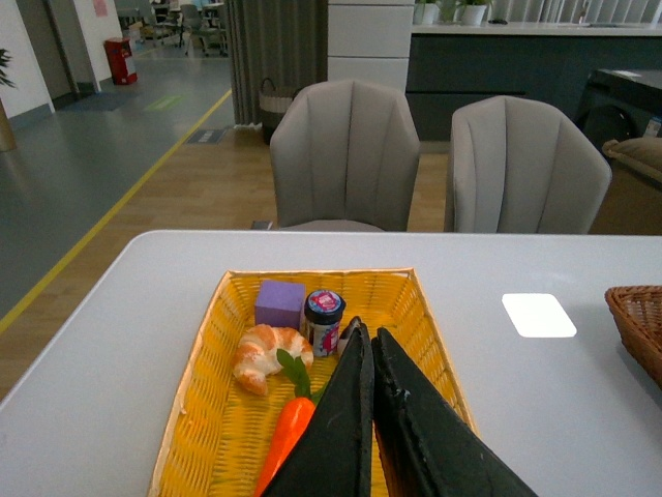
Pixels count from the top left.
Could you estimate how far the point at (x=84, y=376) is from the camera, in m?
The point at (x=84, y=376) sits about 0.524 m away.
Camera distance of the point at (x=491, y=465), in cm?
The camera is 6.0 cm from the point at (x=491, y=465).
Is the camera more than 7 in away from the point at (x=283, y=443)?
Yes
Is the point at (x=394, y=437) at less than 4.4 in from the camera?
Yes
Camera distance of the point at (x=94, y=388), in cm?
Close to 50.8 cm.
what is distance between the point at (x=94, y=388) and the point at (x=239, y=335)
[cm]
Close to 18.6 cm.
